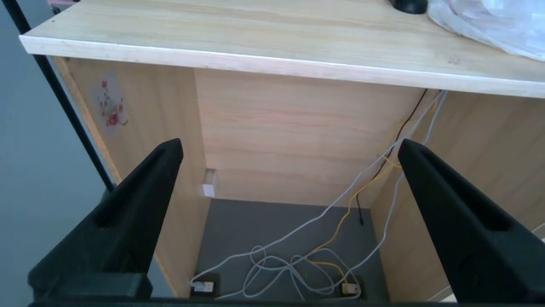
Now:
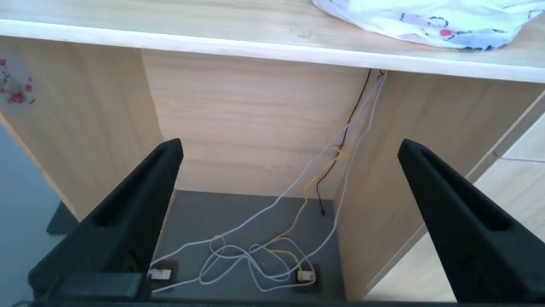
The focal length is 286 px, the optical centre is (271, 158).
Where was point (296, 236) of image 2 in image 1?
[337, 247]
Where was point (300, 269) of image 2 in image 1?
[345, 281]
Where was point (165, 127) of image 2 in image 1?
[209, 136]
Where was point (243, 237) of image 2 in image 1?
[283, 248]
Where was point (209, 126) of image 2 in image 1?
[254, 136]
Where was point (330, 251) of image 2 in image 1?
[373, 263]
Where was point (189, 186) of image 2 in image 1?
[228, 194]
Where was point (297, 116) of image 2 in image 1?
[347, 126]
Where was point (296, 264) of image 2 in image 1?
[342, 277]
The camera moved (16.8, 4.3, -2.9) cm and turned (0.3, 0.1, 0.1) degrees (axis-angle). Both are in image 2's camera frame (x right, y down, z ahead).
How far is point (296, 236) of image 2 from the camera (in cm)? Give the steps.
Same point in image 1: (337, 247)
Lens distortion: small
Corrected for the turn = (337, 247) rotated by (-0.3, -0.1, -0.1) degrees = (337, 248)
Disparity in x = 337 - 296 = 41 px
Pixels from centre = 337 - 271 = 66 px
Depth = (focal length · move right - pixels from centre · move ahead) / disparity = (286 · 16.8 - 66 · (-2.9)) / 41 = (4804.8 - (-191.4)) / 41 = 4996.2 / 41 = 121.9 cm
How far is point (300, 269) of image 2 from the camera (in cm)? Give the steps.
Same point in image 1: (345, 281)
Lens distortion: small
Corrected for the turn = (345, 281) rotated by (-0.3, -0.1, -0.1) degrees = (345, 283)
Disparity in x = 345 - 300 = 45 px
Pixels from centre = 345 - 271 = 74 px
Depth = (focal length · move right - pixels from centre · move ahead) / disparity = (286 · 16.8 - 74 · (-2.9)) / 45 = (4804.8 - (-214.6)) / 45 = 5019.4 / 45 = 111.5 cm
